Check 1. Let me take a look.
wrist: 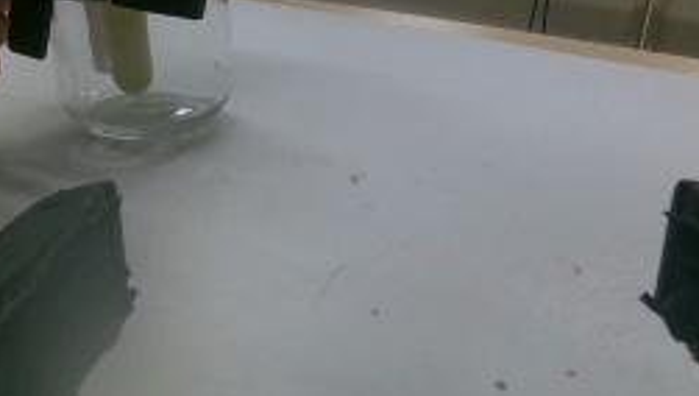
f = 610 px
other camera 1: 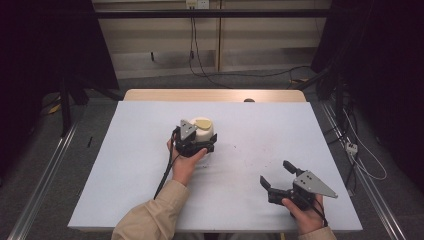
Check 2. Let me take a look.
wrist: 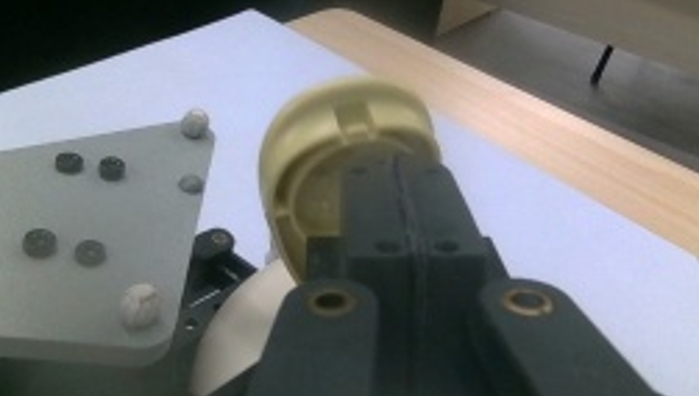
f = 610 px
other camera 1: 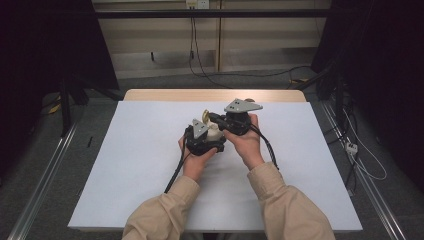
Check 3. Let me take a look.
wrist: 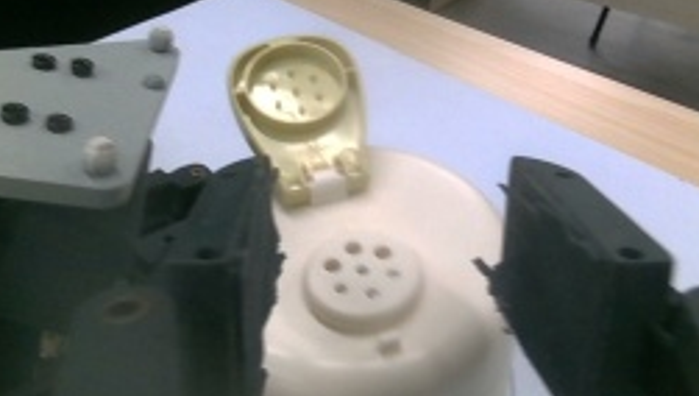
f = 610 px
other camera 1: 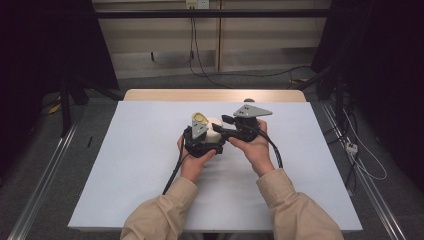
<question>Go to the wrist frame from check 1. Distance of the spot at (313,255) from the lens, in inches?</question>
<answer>9.1 in.</answer>
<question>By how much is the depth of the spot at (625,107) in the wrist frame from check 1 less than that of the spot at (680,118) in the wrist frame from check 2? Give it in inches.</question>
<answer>49.7 in.</answer>
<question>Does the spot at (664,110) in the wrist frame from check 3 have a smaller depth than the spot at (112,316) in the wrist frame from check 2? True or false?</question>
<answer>False.</answer>
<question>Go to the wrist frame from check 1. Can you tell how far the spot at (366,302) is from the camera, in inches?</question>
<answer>8.2 in.</answer>
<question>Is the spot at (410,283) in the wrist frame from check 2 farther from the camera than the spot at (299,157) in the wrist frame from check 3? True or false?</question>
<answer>False.</answer>
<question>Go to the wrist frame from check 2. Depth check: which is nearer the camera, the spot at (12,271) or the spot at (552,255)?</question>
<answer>The spot at (12,271).</answer>
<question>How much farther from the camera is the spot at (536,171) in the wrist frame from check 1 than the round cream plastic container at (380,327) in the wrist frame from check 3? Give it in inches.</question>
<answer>6.4 in.</answer>
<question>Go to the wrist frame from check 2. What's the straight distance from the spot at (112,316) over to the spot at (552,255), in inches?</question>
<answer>10.4 in.</answer>
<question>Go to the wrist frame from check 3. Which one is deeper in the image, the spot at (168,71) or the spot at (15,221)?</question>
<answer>The spot at (168,71).</answer>
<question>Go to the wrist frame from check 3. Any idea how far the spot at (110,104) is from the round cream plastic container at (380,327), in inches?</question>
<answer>2.6 in.</answer>
